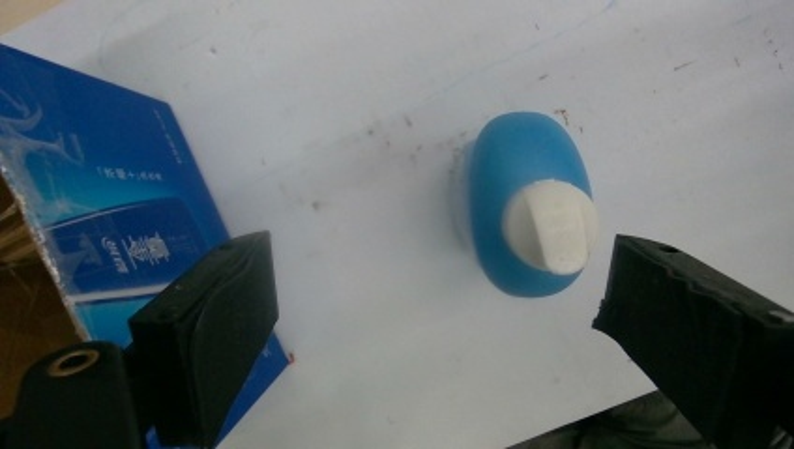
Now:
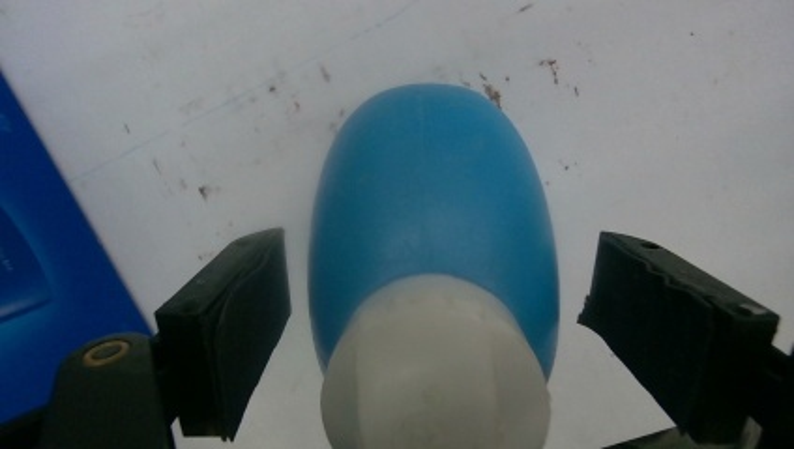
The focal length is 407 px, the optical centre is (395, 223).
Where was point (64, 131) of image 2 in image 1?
[217, 165]
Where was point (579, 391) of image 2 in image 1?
[602, 355]
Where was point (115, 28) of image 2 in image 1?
[262, 94]
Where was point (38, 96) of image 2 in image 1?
[201, 141]
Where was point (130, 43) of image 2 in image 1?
[271, 104]
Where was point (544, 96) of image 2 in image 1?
hidden
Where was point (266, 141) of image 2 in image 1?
[364, 168]
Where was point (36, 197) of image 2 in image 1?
[202, 209]
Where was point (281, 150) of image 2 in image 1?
[375, 174]
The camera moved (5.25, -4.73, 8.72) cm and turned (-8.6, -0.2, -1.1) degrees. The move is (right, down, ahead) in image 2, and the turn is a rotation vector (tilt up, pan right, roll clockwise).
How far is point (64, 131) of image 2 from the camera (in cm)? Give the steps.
In image 1: (217, 165)
Lens distortion: small
Without the rotation = (217, 165) rotated by (8.6, 0.2, 1.1) degrees = (214, 97)
Disparity in x = 214 - 64 = 150 px
Pixels from centre = 214 - 395 = -181 px
Depth = (focal length × move right - pixels from centre × move ahead) / disparity = (407 × 5.25 - (-181) × 8.72) / 150 = (2136.75 - (-1578.32)) / 150 = 3715.07 / 150 = 24.8 cm
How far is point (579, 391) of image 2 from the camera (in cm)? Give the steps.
In image 1: (602, 355)
Lens distortion: small
Without the rotation = (602, 355) rotated by (8.6, 0.2, 1.1) degrees = (594, 294)
Disparity in y = 294 - 391 = -97 px
Pixels from centre = 294 - 223 = 71 px
Depth = (focal length × move down - pixels from centre × move ahead) / disparity = (407 × (-4.73) - 71 × 8.72) / (-97) = (-1925.11 - 619.12) / (-97) = -2544.23 / (-97) = 26.2 cm
